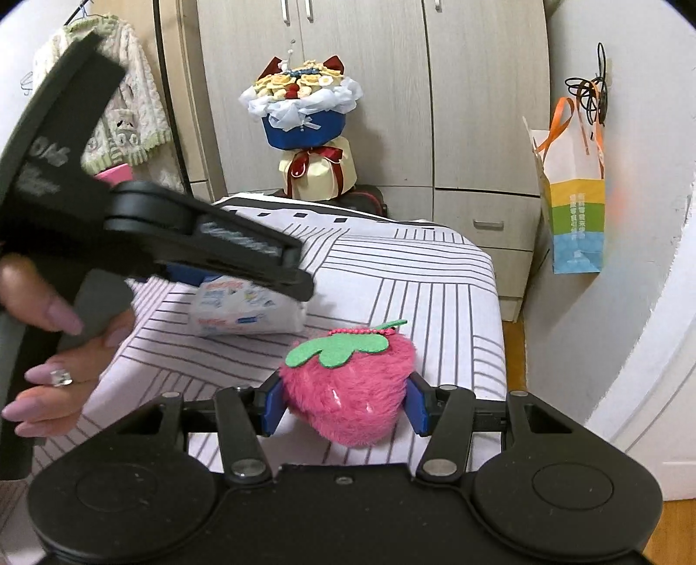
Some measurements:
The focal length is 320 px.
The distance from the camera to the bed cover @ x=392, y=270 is 275 millimeters.
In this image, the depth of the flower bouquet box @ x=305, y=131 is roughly 647 millimeters.
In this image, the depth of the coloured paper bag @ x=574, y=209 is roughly 414 millimeters.
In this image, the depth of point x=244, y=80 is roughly 800 millimeters.
